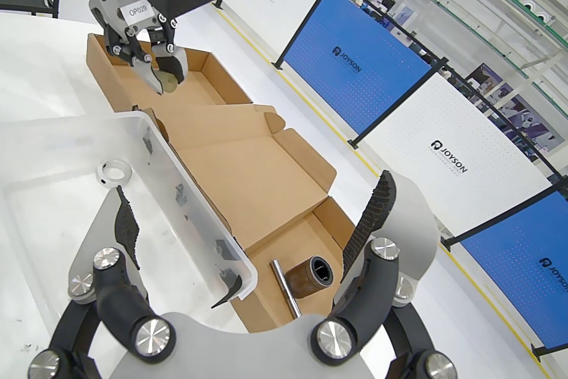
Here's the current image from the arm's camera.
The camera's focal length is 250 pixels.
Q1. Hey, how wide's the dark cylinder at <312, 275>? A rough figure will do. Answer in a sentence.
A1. From the image, the width of the dark cylinder at <312, 275> is estimated at 5 cm.

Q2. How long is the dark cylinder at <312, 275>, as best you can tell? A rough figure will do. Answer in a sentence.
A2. The maximum extent of the dark cylinder at <312, 275> is roughly 7 cm.

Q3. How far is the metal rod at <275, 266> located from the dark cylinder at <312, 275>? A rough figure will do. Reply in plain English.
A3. Straight-line distance, the metal rod at <275, 266> to the dark cylinder at <312, 275>: 7 cm.

